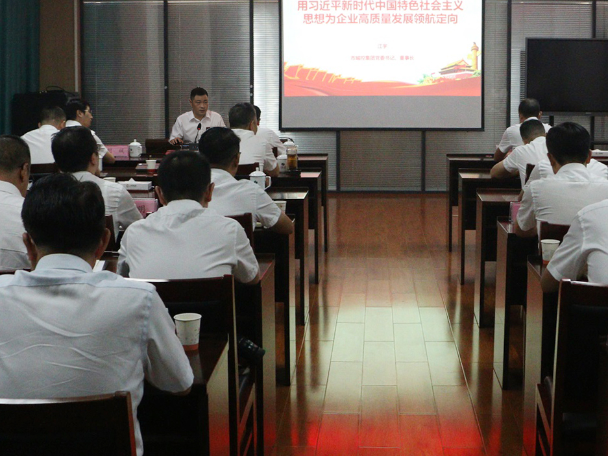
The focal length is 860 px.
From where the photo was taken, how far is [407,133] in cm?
908

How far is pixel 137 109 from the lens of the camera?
30.0ft

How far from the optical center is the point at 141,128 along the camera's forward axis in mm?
9179

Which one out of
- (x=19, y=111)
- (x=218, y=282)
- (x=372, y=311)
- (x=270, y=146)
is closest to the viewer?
(x=218, y=282)

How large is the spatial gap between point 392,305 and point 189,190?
8.31ft

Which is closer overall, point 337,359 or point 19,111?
point 337,359

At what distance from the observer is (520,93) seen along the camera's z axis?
8.75m

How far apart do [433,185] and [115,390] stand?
7675mm

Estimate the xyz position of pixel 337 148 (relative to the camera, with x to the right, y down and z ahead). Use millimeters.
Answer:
(356, -856, 9174)

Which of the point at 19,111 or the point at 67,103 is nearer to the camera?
the point at 67,103

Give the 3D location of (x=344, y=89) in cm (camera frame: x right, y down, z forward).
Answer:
(42, -143, 881)

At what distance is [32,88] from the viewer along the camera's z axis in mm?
8643

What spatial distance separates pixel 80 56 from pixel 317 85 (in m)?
2.50

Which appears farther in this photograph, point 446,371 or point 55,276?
point 446,371

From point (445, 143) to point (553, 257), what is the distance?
6.39 m

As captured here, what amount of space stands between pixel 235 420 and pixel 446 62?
6.81 metres

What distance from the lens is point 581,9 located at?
28.4 ft

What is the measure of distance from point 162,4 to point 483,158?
3995 mm

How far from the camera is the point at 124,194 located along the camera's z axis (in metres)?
3.63

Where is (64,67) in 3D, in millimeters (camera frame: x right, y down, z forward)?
(-2440, -1653, 8924)

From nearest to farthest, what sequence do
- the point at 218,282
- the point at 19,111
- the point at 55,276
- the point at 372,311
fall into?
1. the point at 55,276
2. the point at 218,282
3. the point at 372,311
4. the point at 19,111

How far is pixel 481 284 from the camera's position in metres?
4.64

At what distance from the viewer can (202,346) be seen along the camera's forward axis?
223cm
